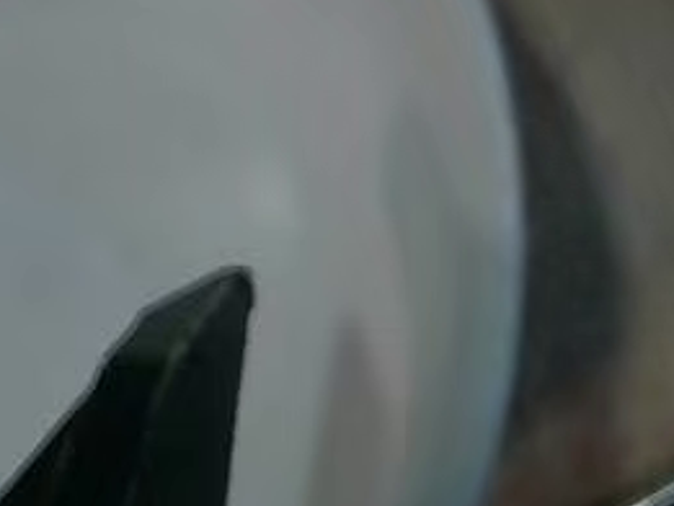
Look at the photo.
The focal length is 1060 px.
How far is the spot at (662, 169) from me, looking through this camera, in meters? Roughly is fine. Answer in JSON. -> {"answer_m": 0.14}
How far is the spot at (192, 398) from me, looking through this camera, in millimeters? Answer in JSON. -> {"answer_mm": 92}
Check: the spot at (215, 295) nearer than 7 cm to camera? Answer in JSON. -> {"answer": false}
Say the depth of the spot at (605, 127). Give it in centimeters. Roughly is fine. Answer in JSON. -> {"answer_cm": 14}
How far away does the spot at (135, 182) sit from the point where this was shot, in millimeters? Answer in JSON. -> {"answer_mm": 155}
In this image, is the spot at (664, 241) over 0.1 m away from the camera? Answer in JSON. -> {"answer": true}
